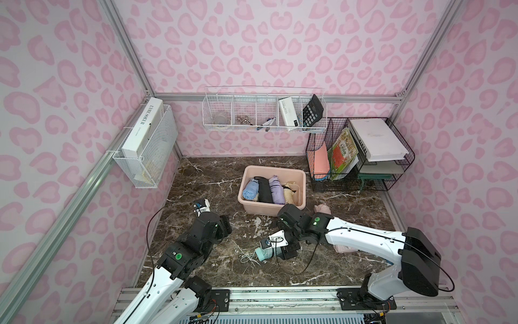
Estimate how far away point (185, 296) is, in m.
0.62
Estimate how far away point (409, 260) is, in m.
0.41
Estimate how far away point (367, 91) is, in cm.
97.1
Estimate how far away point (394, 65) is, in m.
0.88
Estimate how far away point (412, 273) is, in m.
0.42
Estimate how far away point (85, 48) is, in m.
0.64
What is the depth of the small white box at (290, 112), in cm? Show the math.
Endpoints: (285, 97), (294, 126)
Physical size ≈ 14.0 cm
Size in pixels = √((294 - 285)² + (126 - 97)²) = 30 px
Focal length ≈ 200 px
Depth = focal length · physical size / size in pixels = 200 · 14.0 / 30 = 93.3 cm
